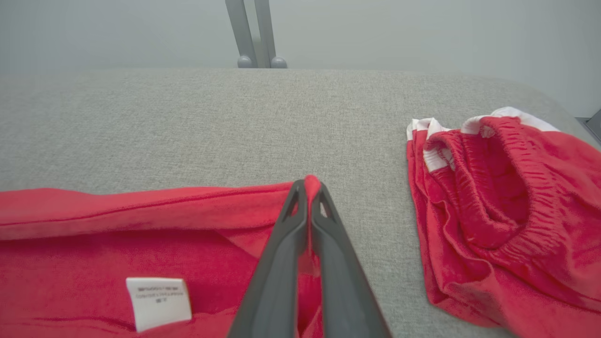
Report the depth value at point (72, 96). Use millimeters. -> 282 millimeters
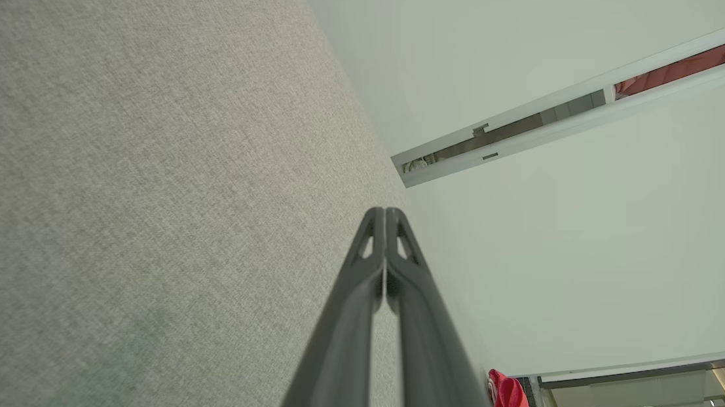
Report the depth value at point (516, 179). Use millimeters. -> 741 millimeters
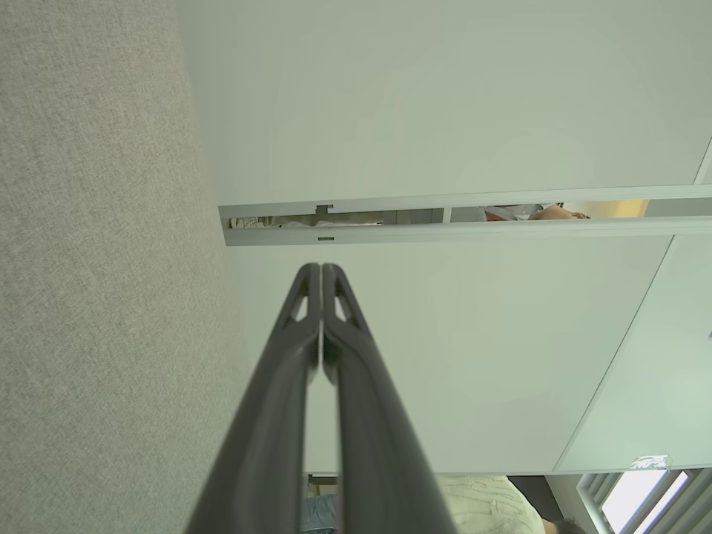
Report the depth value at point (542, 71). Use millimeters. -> 627 millimeters
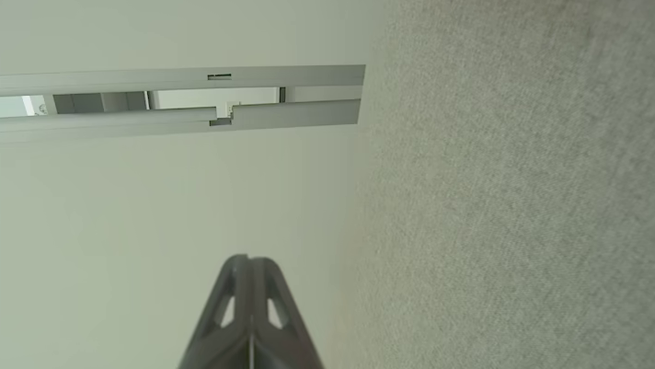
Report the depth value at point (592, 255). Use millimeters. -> 171 millimeters
